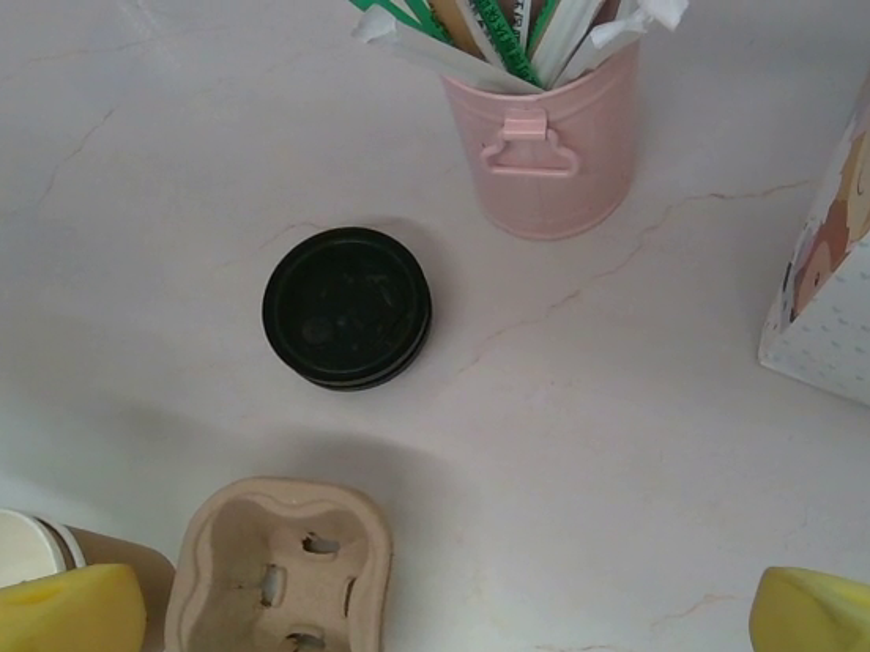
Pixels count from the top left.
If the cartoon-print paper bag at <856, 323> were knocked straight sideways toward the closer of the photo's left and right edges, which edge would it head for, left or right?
Right
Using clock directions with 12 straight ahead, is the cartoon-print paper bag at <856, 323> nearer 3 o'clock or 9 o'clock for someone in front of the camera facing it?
9 o'clock
